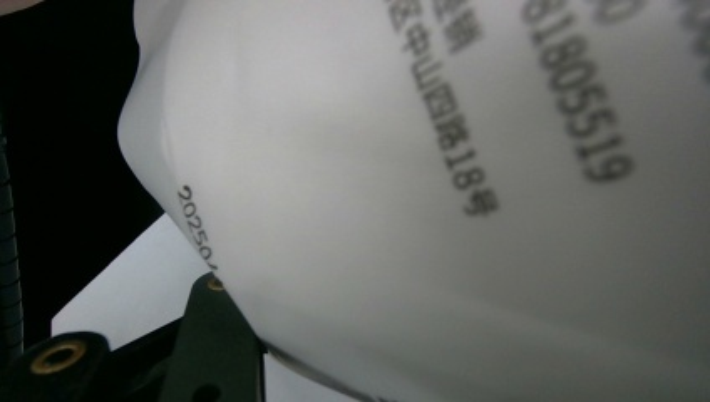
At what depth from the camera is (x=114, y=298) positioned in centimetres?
30.9

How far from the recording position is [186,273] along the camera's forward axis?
0.917ft

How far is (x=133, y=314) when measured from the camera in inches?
10.93

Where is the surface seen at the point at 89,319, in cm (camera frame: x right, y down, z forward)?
(-22.5, 10.1, 30.7)

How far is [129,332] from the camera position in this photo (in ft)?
0.863

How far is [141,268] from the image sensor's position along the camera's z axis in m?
0.322

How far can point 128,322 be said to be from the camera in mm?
273

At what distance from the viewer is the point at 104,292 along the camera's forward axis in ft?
1.071

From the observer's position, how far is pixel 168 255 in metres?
0.313

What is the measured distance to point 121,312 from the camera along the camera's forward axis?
0.945ft

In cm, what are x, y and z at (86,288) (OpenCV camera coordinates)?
(-26.0, 8.6, 35.0)
